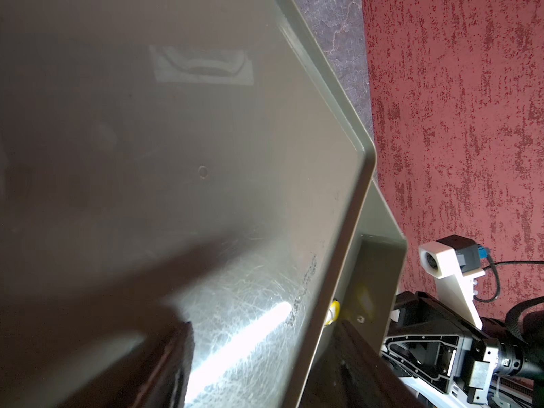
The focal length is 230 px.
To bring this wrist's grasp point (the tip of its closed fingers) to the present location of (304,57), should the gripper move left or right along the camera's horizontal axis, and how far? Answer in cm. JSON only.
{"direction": "right", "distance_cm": 2.2}

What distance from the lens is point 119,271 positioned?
3.00 inches

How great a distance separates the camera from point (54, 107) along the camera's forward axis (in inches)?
2.47

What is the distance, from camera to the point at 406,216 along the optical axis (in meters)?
0.69

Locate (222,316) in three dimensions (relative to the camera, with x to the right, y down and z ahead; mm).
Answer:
(-23, 48, 105)

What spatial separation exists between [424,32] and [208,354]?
73.5 cm

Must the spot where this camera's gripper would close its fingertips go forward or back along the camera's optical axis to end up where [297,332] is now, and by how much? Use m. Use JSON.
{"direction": "forward", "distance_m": 0.044}

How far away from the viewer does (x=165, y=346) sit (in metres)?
0.08

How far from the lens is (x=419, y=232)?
2.215 feet

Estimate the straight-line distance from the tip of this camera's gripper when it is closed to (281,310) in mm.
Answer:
37

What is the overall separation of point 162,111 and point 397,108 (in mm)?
697

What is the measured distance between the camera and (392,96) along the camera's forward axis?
632 millimetres

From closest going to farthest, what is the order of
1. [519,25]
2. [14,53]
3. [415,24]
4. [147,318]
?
[14,53], [147,318], [519,25], [415,24]

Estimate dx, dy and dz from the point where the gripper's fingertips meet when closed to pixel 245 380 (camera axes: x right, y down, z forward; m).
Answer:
(-0.009, 0.033, 0.020)

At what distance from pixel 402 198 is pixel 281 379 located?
2.206 ft

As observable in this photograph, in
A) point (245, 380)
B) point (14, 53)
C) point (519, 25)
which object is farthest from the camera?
point (519, 25)

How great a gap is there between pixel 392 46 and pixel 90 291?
2.503 ft

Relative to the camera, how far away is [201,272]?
9.7cm

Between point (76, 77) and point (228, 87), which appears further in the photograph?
point (228, 87)

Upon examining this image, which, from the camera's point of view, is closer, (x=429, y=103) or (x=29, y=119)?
(x=29, y=119)

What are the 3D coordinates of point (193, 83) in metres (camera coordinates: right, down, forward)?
(-0.032, -0.045, 0.091)

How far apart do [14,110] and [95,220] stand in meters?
0.03

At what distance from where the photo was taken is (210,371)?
4.02 inches

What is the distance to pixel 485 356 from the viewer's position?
0.750ft

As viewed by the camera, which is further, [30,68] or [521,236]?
[521,236]

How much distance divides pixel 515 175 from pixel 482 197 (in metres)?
0.07

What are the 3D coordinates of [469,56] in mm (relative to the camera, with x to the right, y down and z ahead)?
(422, -297, 507)
